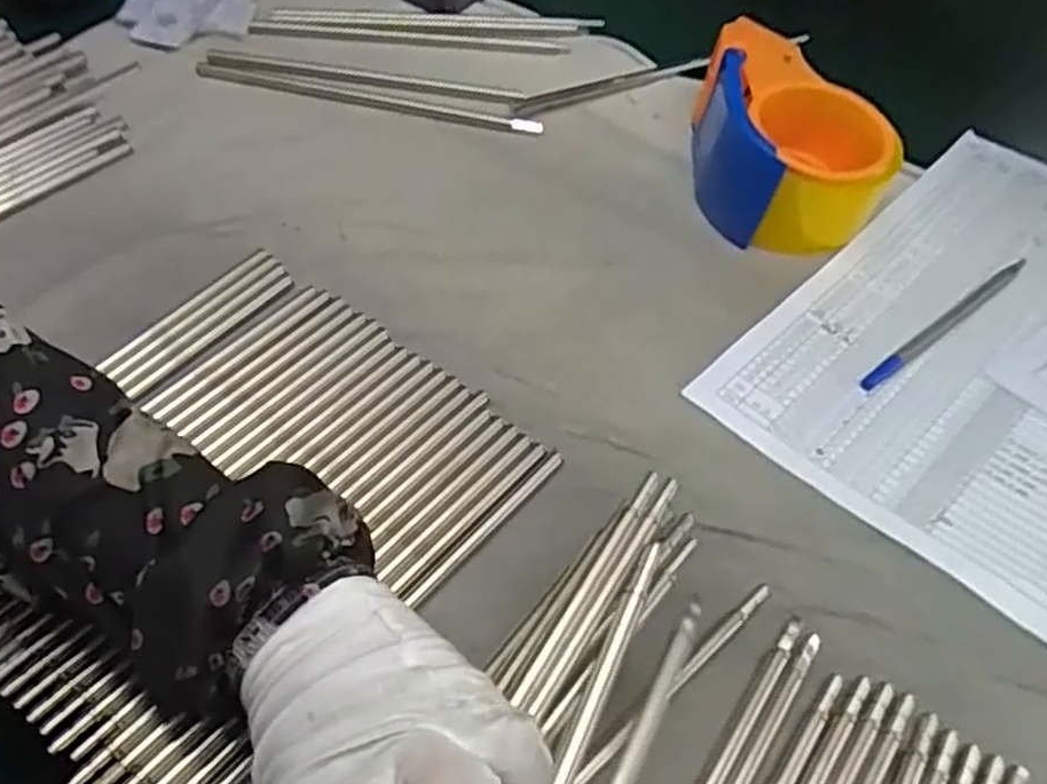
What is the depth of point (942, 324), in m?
0.420
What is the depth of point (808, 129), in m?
0.439
